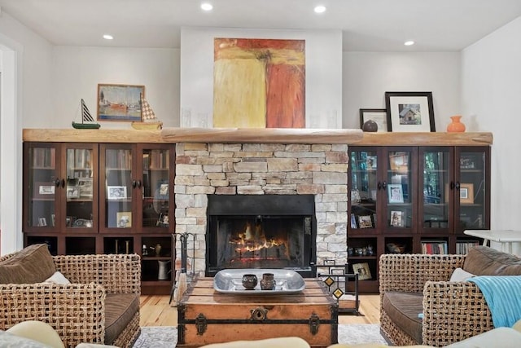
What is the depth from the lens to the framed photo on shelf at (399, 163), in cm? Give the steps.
Edges: (399, 151), (399, 173)
True span parallel to the image plane ≈ 23.9 cm
Span in the image = 173 − 151 = 22 px
Focal length ≈ 390 px
Depth = focal length × true span ÷ span in the image = 390 × 23.9 ÷ 22 = 423.7 cm
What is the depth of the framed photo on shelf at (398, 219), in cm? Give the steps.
Edges: (397, 210), (397, 227)
True span parallel to the image plane ≈ 17.8 cm
Span in the image = 227 − 210 = 17 px
Depth = focal length × true span ÷ span in the image = 390 × 17.8 ÷ 17 = 408.4 cm
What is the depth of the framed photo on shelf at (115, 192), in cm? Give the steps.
Edges: (106, 192), (127, 192)
True span parallel to the image plane ≈ 21.4 cm
Span in the image = 127 − 106 = 21 px
Depth = focal length × true span ÷ span in the image = 390 × 21.4 ÷ 21 = 397.4 cm
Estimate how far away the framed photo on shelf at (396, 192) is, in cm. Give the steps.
Edges: (395, 183), (395, 203)
True span parallel to the image plane ≈ 21.2 cm
Span in the image = 203 − 183 = 20 px
Depth = focal length × true span ÷ span in the image = 390 × 21.2 ÷ 20 = 413.4 cm
